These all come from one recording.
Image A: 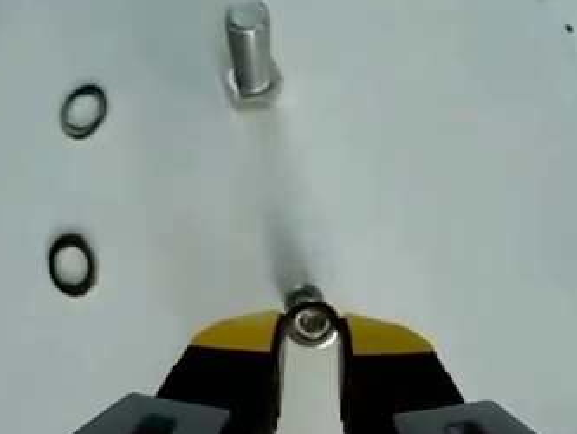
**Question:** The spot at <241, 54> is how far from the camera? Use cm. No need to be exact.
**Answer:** 15

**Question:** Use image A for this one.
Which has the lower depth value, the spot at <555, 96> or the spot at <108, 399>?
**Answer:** spot at <108, 399>

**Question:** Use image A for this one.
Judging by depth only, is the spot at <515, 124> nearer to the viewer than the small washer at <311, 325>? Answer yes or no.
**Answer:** no

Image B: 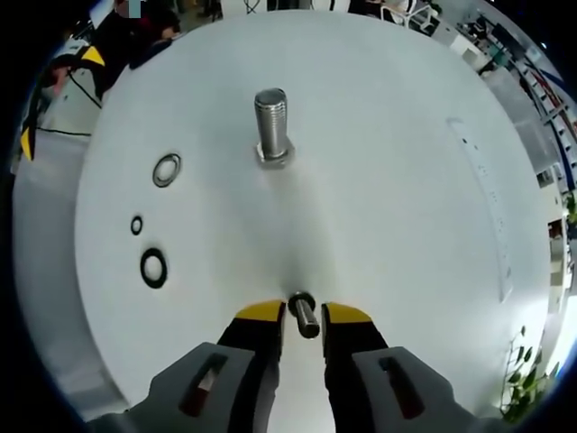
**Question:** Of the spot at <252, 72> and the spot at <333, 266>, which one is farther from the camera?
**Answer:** spot at <252, 72>

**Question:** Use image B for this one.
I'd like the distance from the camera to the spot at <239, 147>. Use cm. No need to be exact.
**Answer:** 16

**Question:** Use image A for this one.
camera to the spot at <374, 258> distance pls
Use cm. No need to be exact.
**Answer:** 19

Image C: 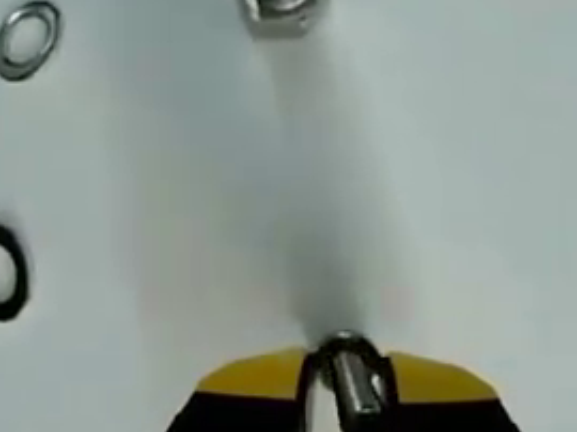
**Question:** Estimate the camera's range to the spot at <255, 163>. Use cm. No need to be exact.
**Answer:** 15

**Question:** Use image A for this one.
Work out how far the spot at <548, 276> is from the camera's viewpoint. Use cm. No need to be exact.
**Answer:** 19

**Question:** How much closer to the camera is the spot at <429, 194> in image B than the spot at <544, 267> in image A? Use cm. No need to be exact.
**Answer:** 4

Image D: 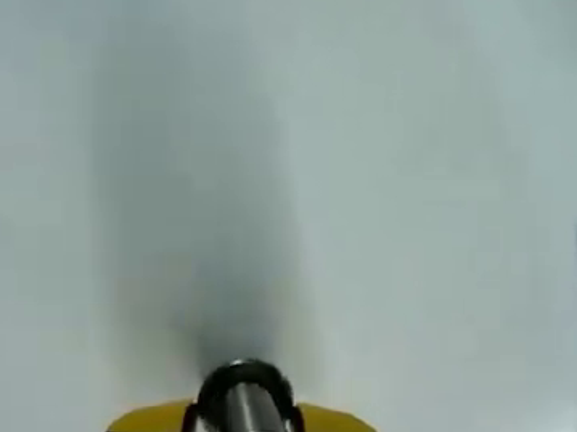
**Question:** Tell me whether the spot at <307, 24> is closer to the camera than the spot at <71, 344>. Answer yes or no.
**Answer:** no

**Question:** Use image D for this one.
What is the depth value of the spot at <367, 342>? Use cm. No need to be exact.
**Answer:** 14

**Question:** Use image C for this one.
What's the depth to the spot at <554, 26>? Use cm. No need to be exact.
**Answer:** 15

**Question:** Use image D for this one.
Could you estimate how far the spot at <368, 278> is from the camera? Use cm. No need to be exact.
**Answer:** 15

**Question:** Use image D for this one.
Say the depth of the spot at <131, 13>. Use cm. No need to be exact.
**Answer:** 16

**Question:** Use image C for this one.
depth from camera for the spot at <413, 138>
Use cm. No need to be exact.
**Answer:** 14

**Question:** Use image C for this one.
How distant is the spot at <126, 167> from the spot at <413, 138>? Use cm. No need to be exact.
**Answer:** 10

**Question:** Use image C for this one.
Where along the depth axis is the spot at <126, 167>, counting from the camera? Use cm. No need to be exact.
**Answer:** 15

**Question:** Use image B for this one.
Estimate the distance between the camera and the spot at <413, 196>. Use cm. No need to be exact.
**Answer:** 15

